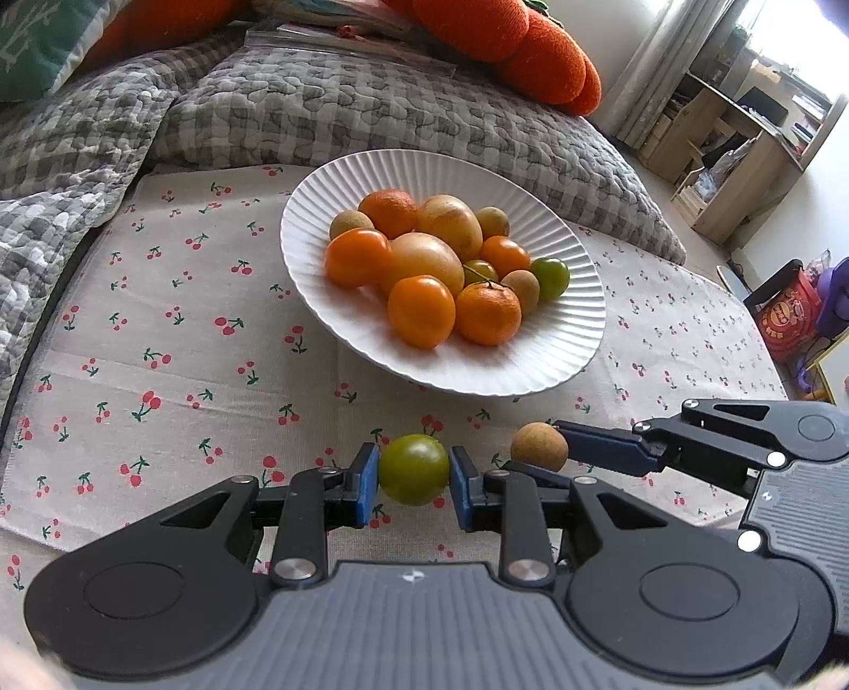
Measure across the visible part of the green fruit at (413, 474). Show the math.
Real size ≈ 2.7 cm
Edges: (413, 433), (413, 505)
Size in pixels = 505 − 433 = 72 px
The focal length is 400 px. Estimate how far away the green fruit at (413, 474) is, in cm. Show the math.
Depth = focal length × real size ÷ size in pixels = 400 × 2.7 ÷ 72 = 15.0 cm
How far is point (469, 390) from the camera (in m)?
0.174
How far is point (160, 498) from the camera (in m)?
0.149
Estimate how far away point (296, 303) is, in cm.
22.6
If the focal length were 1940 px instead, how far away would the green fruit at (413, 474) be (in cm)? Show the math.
Depth = focal length × real size ÷ size in pixels = 1940 × 2.7 ÷ 72 = 72.8 cm
